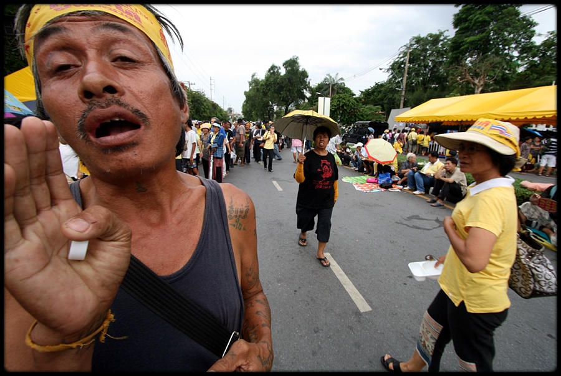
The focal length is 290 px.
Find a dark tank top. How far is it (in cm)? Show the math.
Pixel: (194, 284)
Opposite edges: (130, 370), (225, 210)
Span in the image = √((225 − 130)² + (370 − 210)²) = 186 px
True span ≈ 33.3 cm
Depth = focal length × true span ÷ span in the image = 290 × 33.3 ÷ 186 = 51.9 cm
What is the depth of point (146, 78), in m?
0.492
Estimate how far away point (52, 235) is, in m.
0.356
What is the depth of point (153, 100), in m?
0.491
